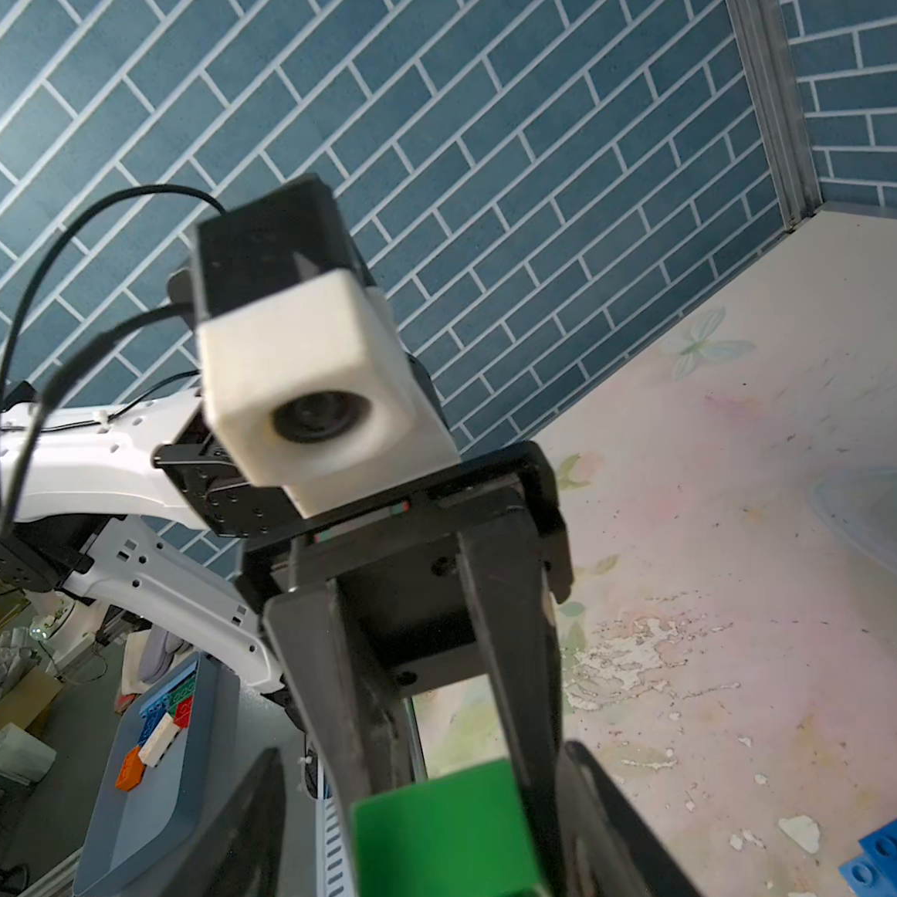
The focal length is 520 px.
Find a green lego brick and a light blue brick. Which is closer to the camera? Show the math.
Green lego brick: pixel (442, 841), depth ≈ 8.7 cm
Light blue brick: pixel (272, 28), depth ≈ 52.2 cm
Depths: 8.7 < 52.2
Closer: green lego brick
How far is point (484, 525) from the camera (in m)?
0.13
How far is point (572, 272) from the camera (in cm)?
68.6
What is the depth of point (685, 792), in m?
0.37
